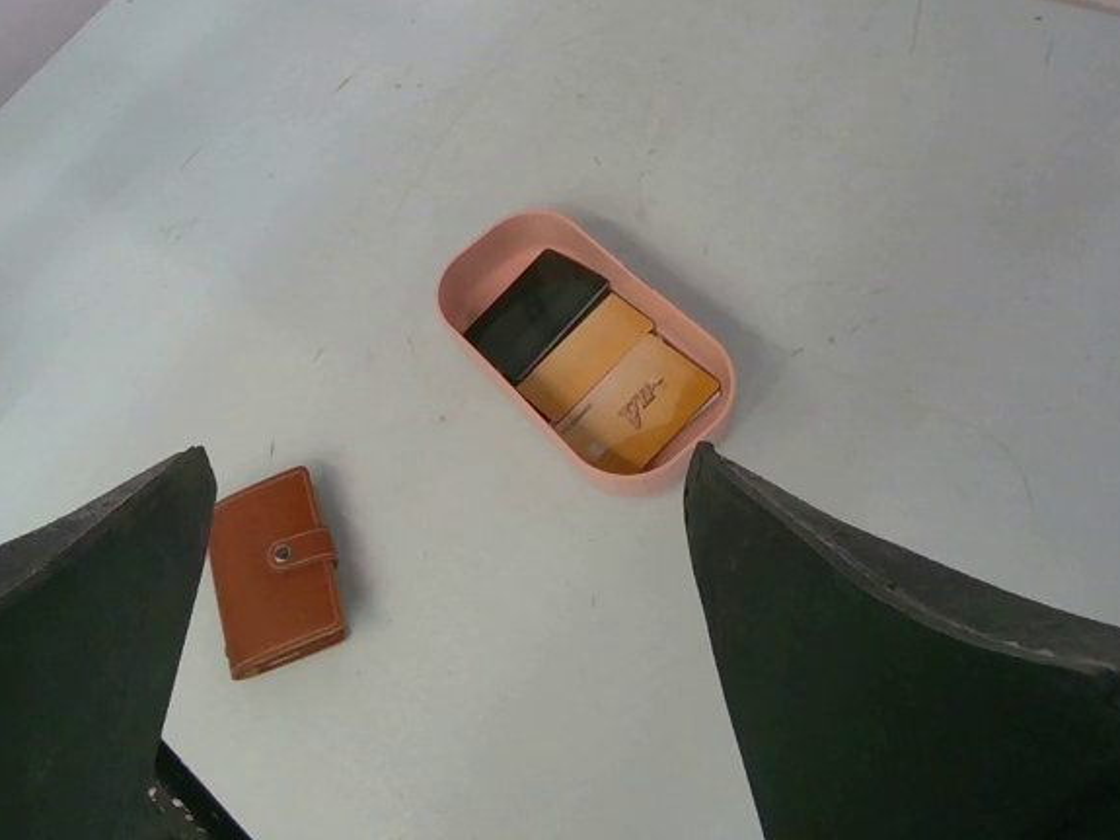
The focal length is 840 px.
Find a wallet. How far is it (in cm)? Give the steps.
Pixel: (273, 556)
Edges: (257, 483), (292, 659)
Apparent span = sqrt((292 - 257)**2 + (659 - 483)**2) = 179 px
Real span ~ 10.7 cm
Depth = focal length * real span / apparent span = 840 * 10.7 / 179 = 50.2 cm
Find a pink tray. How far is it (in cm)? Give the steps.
Pixel: (497, 256)
Edges: (523, 412), (648, 287)
Apparent span = sqrt((648 - 523)**2 + (412 - 287)**2) = 177 px
Real span ~ 10.5 cm
Depth = focal length * real span / apparent span = 840 * 10.5 / 177 = 49.8 cm
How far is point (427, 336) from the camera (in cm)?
55.5
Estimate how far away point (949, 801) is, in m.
0.071
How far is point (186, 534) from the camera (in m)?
0.133
